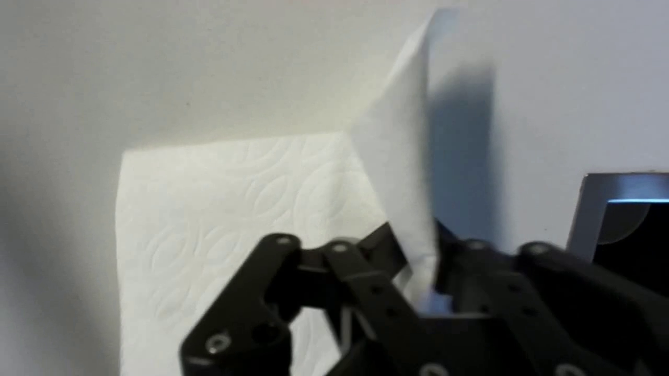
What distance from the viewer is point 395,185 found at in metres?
0.146

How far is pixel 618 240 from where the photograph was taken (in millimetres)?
228

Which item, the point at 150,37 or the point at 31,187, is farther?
the point at 31,187

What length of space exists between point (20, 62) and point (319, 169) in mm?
153

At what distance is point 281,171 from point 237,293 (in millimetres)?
108

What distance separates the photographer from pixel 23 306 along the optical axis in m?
0.231

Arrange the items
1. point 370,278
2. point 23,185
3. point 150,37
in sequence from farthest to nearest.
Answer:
point 23,185, point 150,37, point 370,278

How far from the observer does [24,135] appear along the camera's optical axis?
197mm

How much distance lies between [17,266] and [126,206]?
0.257 feet

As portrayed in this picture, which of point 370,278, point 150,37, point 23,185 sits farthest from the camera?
point 23,185

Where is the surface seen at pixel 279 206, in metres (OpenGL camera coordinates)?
(-0.030, -0.009, -0.205)

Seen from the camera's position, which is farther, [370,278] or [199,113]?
[199,113]

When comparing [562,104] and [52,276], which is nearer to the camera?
[562,104]

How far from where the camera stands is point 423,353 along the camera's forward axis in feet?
0.243

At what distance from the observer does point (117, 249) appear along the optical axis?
21.8cm

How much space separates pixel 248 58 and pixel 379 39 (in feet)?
0.212

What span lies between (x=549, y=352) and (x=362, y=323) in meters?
0.038

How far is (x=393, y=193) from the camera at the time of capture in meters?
0.147

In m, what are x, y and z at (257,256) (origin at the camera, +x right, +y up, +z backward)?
(-0.024, -0.021, -0.118)

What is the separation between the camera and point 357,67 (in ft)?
0.624

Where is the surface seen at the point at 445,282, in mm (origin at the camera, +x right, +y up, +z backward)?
(39, -33, -137)

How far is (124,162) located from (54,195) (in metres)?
0.044

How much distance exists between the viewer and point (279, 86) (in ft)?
0.630
